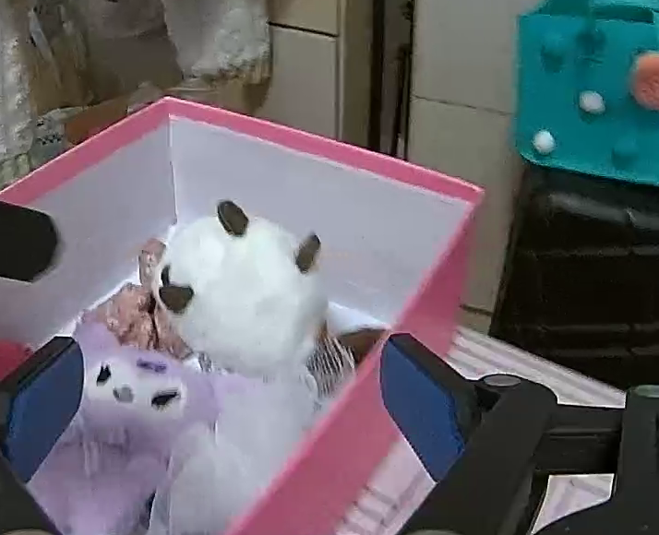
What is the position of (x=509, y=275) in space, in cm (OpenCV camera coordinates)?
(23.2, 1.3, 87.2)

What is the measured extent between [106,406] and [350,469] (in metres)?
0.106

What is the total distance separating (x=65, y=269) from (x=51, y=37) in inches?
45.74

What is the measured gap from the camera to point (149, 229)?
43.3cm

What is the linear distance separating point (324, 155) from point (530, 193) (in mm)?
515

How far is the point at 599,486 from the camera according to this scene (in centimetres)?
31.0

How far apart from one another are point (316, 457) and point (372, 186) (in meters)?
0.175

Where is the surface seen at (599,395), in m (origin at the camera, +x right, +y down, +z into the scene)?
(0.158, 0.076, 0.376)

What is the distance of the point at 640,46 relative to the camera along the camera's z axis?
68.6 centimetres

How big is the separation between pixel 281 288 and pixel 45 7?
127.4cm

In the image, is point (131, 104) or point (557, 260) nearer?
point (557, 260)

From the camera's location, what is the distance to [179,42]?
1.135m

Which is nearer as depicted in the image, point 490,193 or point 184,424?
point 184,424

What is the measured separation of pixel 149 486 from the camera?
0.266 m

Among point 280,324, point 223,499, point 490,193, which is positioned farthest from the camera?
point 490,193

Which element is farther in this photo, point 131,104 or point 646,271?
point 131,104

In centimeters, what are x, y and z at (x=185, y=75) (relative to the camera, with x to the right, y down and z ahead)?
(-25.1, -34.1, 117.2)

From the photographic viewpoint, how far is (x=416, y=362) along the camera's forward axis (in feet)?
0.424

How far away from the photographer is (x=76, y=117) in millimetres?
1138

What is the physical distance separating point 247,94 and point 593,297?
75.6 centimetres

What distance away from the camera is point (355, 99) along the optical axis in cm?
124.6

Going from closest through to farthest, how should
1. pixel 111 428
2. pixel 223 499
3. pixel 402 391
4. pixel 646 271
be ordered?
pixel 402 391 < pixel 223 499 < pixel 111 428 < pixel 646 271

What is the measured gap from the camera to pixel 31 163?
0.936 m
